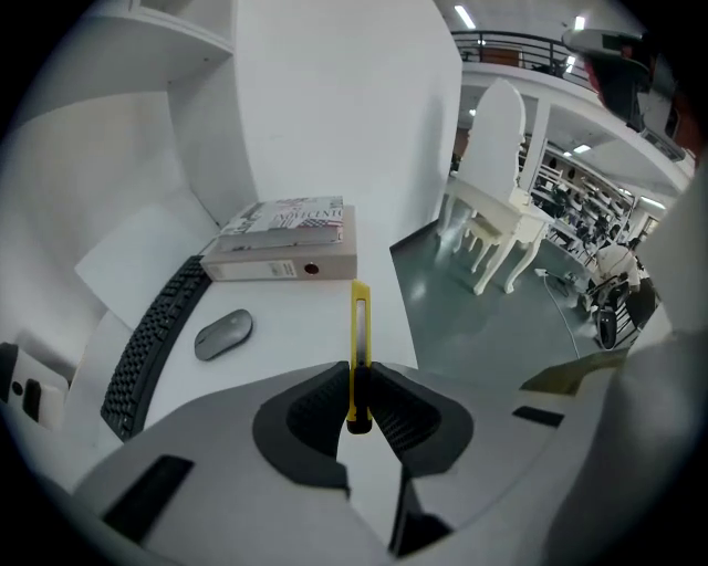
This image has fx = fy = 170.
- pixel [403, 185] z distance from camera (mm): 1109
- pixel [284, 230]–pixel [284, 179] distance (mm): 396
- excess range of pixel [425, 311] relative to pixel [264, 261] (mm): 900
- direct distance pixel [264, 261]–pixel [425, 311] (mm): 1150
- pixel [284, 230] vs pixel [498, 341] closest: pixel [284, 230]
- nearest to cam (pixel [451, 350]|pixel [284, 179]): pixel [284, 179]
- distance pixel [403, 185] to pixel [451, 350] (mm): 1207
